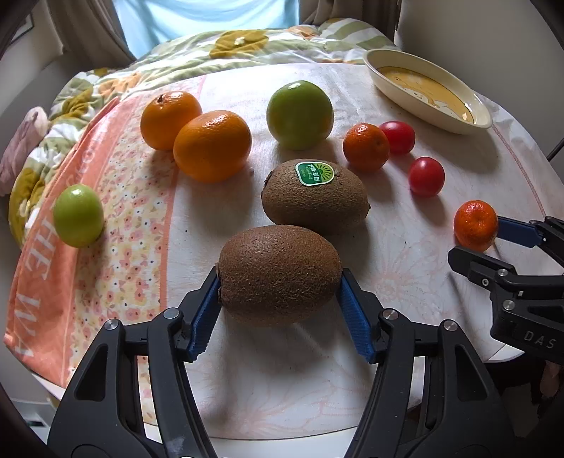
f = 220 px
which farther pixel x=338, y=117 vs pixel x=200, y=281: pixel x=338, y=117
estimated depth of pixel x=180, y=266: 0.132 m
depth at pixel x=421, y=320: 0.109 m
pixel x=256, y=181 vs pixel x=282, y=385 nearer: pixel x=282, y=385
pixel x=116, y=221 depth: 0.149 m
